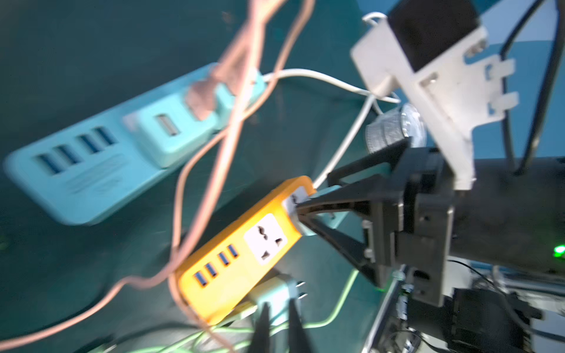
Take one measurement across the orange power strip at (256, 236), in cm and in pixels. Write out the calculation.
Real size ≈ 15.0 cm
Edges: (189, 304), (311, 182)
Size in the image = sqrt((311 - 189)^2 + (304 - 182)^2) = 173 px
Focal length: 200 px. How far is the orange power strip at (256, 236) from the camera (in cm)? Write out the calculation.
Depth = focal length * real size / size in the image = 200 * 15.0 / 173 = 17.3 cm
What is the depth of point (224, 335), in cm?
18.4
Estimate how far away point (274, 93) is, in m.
0.238
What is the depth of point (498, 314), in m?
0.253
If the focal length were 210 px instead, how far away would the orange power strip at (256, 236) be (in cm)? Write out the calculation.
Depth = focal length * real size / size in the image = 210 * 15.0 / 173 = 18.2 cm
